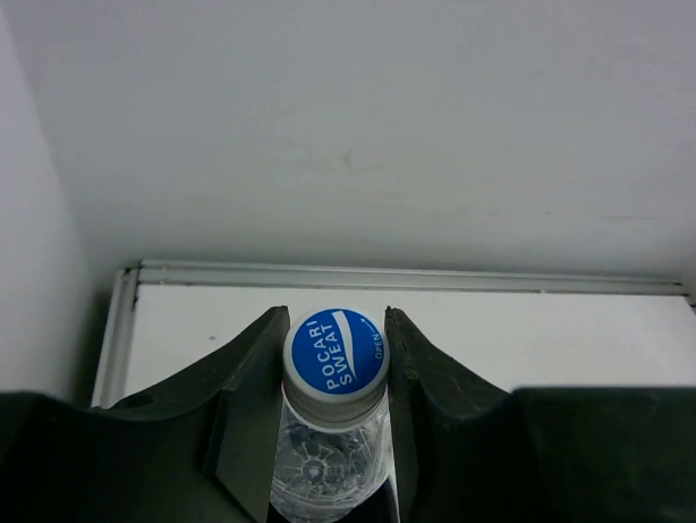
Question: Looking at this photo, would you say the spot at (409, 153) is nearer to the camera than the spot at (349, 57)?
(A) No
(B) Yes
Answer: (A)

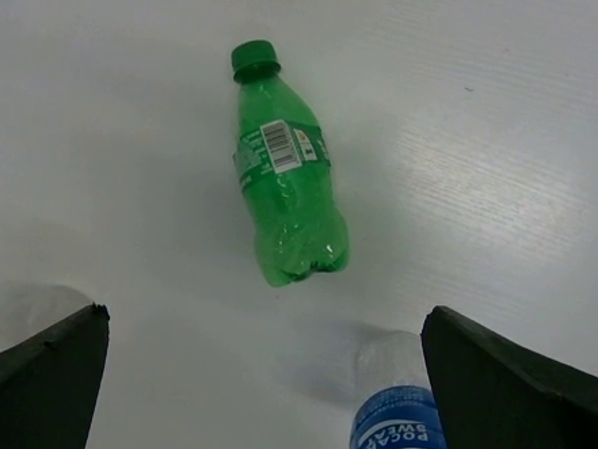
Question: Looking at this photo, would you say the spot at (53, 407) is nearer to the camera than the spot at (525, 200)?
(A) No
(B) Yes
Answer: (B)

